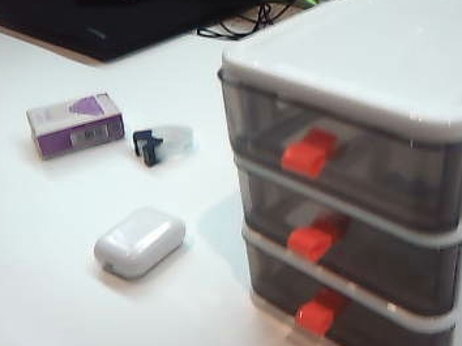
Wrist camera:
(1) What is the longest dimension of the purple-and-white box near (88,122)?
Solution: At full length, the purple-and-white box near (88,122) measures close to 0.075 m.
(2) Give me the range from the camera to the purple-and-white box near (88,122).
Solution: From the viewpoint of this photo, the purple-and-white box near (88,122) is 0.526 m away.
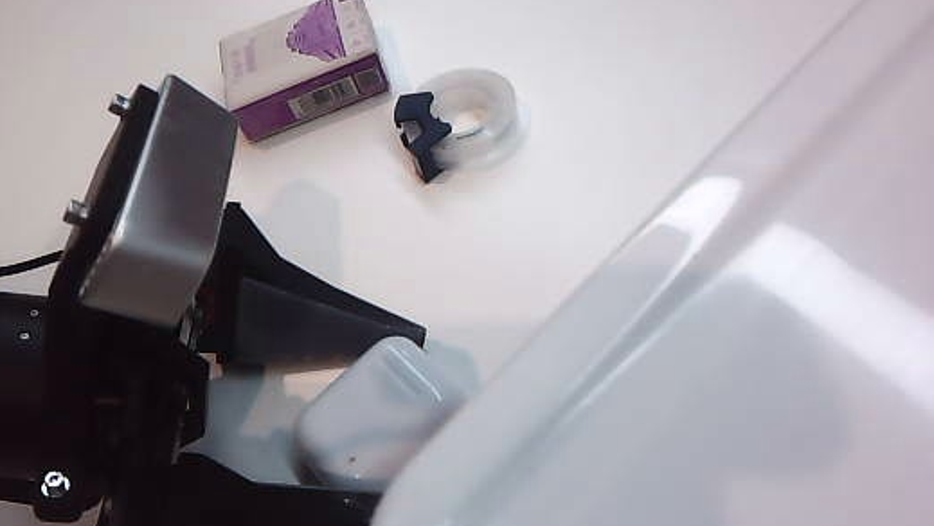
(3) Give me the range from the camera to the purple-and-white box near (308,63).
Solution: From the viewpoint of this photo, the purple-and-white box near (308,63) is 0.373 m away.
